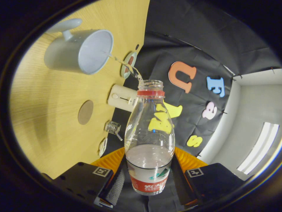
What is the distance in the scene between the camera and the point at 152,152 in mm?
86

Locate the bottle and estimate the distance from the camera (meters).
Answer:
(149,138), 0.089 meters

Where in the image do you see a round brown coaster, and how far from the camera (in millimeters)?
[85, 112], 355 millimeters

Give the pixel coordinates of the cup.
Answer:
(79, 51)

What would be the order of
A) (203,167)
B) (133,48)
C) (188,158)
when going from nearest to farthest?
(203,167)
(188,158)
(133,48)

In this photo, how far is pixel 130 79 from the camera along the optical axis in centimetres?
81.8

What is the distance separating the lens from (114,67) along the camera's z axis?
44.0 cm

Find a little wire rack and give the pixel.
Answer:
(112, 127)

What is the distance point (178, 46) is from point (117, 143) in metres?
1.35

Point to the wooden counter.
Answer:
[55, 141]

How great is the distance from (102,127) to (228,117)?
2.01m

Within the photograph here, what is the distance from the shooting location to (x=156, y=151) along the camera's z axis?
8.6cm

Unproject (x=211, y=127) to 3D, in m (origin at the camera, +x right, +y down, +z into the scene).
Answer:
(1.015, 0.353, 1.086)

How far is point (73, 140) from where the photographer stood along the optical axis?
0.977 feet

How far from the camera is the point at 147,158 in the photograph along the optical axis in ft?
0.28

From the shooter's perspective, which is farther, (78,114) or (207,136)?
(207,136)

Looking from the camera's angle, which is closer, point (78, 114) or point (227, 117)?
point (78, 114)

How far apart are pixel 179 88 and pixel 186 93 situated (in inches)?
4.50

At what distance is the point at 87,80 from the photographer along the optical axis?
286 millimetres

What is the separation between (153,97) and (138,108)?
2.0 centimetres

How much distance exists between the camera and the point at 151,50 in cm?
78.4

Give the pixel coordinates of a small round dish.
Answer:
(128, 64)

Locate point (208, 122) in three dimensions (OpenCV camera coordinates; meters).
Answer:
(0.918, 0.248, 1.054)
